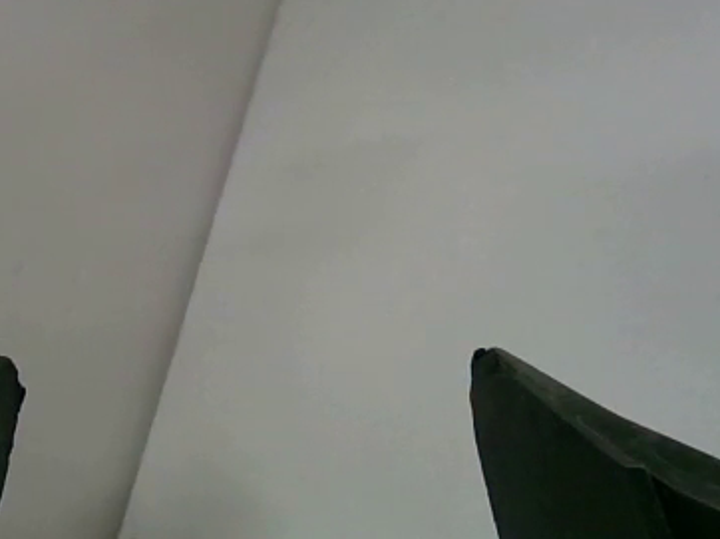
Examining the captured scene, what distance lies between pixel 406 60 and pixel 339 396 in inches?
10.95

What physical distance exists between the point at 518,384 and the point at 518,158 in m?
0.407

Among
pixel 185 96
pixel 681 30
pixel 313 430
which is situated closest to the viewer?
pixel 681 30

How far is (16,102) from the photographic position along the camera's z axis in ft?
2.435

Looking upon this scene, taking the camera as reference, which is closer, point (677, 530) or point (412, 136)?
point (677, 530)

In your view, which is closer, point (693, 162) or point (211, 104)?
point (693, 162)

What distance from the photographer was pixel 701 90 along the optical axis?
1.401 ft

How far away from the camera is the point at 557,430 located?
0.355 ft

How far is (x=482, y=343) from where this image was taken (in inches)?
19.38

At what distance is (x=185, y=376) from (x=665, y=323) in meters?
0.514

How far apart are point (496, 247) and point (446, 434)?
121 mm

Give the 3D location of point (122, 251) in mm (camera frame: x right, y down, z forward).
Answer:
(-253, -19, 813)

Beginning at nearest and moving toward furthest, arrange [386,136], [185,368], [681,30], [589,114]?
1. [681,30]
2. [589,114]
3. [386,136]
4. [185,368]

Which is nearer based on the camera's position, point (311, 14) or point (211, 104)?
point (311, 14)

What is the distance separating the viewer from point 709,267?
0.393 meters

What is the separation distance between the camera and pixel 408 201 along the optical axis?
0.591m

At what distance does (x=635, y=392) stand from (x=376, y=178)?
293 mm

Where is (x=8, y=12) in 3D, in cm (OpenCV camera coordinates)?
(-34.4, -25.2, 73.4)

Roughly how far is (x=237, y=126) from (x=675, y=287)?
0.590m

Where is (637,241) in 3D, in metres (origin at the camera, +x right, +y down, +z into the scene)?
(0.144, -0.015, 0.429)

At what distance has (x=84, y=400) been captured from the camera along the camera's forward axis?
0.795m

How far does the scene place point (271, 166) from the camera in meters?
0.781

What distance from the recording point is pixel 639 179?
440 millimetres
